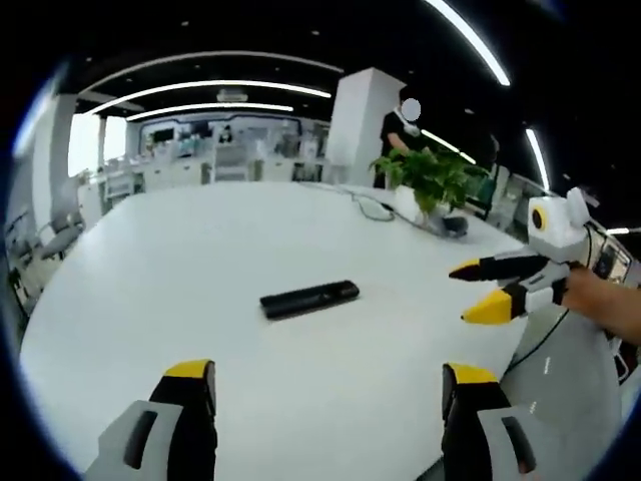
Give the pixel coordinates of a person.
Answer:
[397, 125]

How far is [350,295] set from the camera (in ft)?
1.052

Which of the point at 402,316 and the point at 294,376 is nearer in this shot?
the point at 294,376

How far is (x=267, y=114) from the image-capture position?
362.6 cm

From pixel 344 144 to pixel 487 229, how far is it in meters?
2.138

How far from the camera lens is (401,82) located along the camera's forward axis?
2.038 meters

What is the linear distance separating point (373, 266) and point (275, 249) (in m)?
0.201

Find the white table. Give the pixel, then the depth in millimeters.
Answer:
[180,250], 360 millimeters

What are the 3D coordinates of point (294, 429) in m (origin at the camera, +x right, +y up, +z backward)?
(-0.033, -0.156, -0.144)

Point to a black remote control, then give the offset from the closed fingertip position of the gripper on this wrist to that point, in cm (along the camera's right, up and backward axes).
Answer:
[309, 299], offset (-2.7, -0.8, -16.8)

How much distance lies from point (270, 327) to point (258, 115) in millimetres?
4746

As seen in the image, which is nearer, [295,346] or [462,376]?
[462,376]

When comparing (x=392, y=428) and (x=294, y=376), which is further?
(x=294, y=376)

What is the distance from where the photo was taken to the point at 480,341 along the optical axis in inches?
10.36

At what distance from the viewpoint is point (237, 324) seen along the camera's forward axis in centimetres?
24.3

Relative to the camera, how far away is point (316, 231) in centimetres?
53.2

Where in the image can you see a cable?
(377, 218)

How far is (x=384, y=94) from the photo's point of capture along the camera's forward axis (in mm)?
2078

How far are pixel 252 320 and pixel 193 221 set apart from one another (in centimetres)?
39.9

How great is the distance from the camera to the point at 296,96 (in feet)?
11.656

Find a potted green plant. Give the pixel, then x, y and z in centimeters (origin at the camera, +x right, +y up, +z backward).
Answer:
(433, 175), at (34.4, 27.3, -62.1)

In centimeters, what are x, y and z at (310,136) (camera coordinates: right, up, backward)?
(-42.6, 253.8, -396.7)
